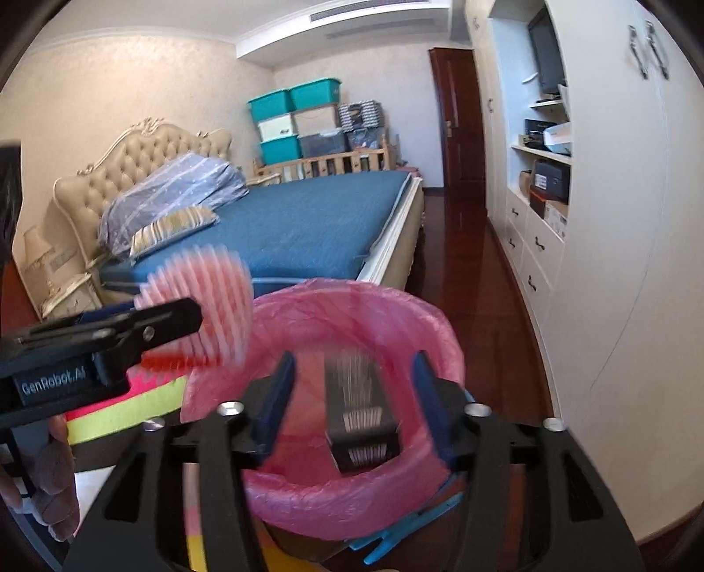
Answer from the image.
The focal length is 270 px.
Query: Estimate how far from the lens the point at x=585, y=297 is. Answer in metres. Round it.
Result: Depth: 0.59 m.
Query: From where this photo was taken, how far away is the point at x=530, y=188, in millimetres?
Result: Close to 1075 mm.
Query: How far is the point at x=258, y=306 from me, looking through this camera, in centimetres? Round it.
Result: That's 29 cm.
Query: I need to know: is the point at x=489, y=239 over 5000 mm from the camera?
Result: no
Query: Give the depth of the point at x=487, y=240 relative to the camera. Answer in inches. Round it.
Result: It's roughly 86 in from the lens.
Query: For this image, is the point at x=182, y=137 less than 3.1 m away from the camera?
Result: yes
